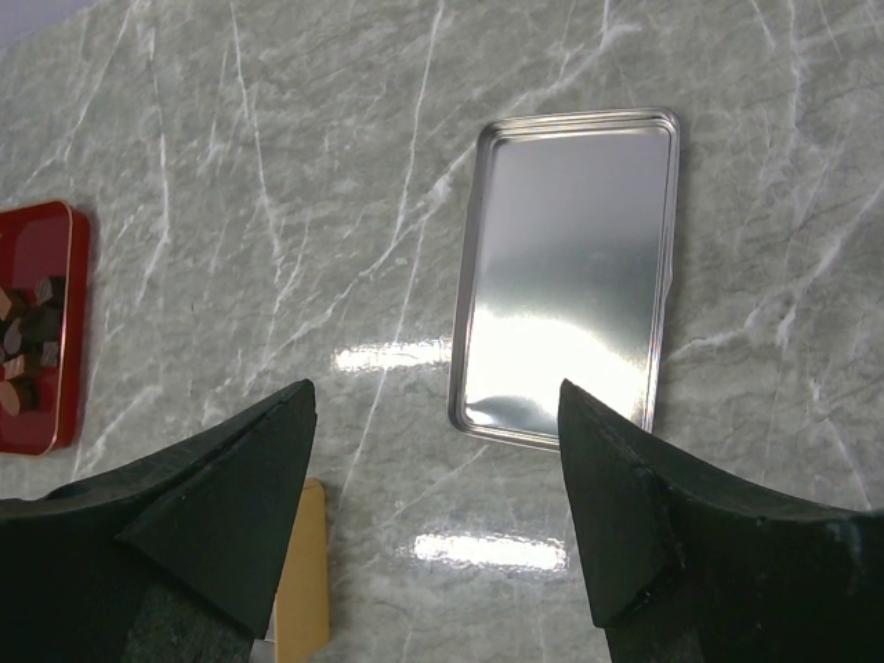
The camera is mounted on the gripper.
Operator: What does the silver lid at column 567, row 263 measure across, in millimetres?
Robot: 124 mm.
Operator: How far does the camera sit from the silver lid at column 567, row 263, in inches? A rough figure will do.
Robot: 13 in.
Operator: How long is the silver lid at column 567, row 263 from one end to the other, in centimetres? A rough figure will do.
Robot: 20 cm.
